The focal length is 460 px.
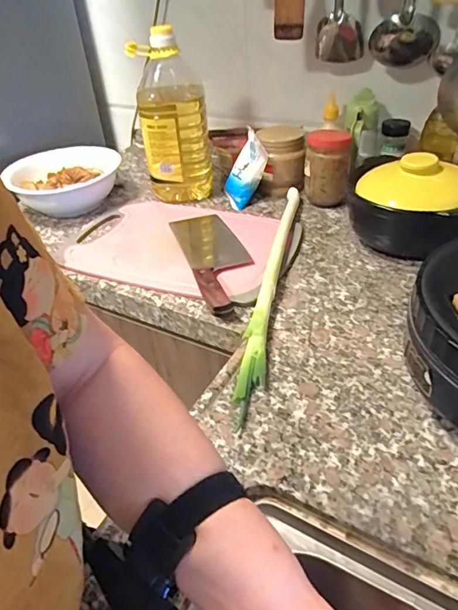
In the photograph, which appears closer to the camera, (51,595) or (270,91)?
(51,595)

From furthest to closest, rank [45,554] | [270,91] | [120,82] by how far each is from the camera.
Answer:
[120,82] > [270,91] > [45,554]

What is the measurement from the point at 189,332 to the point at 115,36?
3.026 feet

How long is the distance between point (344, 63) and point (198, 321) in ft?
2.257

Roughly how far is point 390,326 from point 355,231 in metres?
0.227

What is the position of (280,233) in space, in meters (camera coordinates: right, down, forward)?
(0.092, -0.128, 0.823)

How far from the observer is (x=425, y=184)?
2.392ft

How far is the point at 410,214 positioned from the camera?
69.7 centimetres

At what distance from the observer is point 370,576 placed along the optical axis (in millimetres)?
416

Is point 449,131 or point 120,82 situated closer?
point 449,131

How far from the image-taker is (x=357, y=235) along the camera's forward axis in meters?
0.797

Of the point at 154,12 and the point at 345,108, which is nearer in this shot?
the point at 345,108

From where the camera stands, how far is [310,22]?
93.3 centimetres

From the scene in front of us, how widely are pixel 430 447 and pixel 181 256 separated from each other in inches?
20.56

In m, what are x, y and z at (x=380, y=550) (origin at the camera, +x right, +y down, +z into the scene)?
(0.137, 0.222, 0.413)

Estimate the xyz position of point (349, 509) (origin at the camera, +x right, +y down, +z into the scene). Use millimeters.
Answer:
(114, 192, 430)

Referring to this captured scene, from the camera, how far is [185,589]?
10.84 inches

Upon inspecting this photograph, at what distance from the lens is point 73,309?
0.298m

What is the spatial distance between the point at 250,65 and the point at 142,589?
108.8cm

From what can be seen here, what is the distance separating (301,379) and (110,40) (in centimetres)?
109.3

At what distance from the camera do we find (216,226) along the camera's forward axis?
0.917 metres

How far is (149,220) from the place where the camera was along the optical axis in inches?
36.81

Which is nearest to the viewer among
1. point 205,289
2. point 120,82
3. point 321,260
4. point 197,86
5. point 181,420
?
point 181,420
